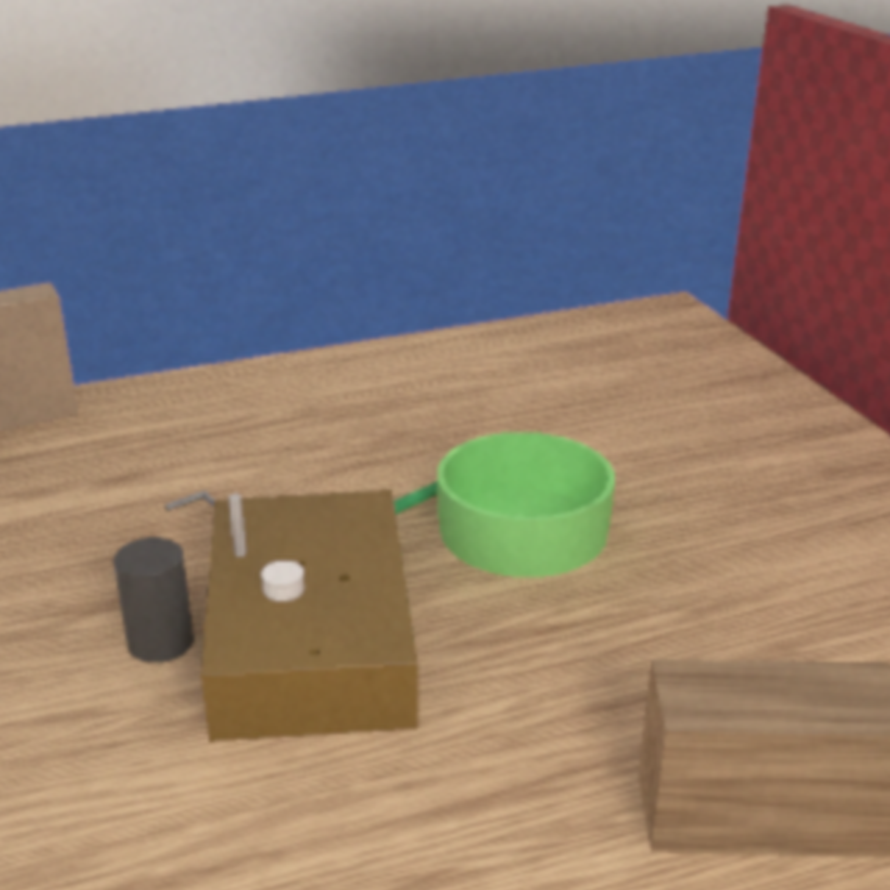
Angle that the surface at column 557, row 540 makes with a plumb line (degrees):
1
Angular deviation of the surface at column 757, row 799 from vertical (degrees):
0
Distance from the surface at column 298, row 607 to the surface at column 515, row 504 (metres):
0.220
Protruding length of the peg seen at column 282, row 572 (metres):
0.011
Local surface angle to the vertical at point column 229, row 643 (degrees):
90
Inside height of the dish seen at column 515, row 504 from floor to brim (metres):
0.040
